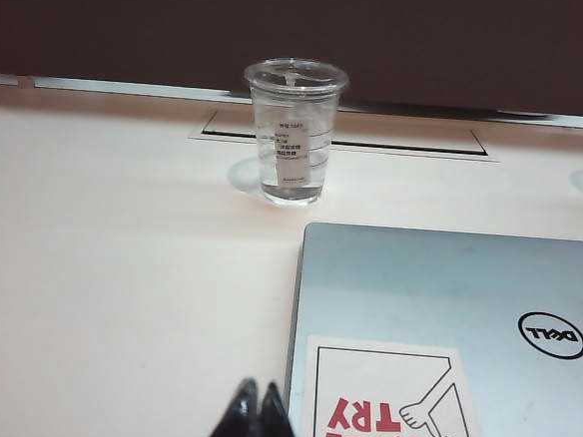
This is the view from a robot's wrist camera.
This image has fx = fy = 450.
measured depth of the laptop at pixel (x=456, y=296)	12 inches
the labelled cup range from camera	16 inches
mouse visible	no
